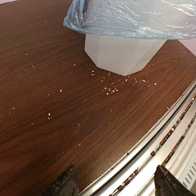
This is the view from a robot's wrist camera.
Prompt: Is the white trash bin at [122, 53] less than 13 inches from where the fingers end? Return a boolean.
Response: True

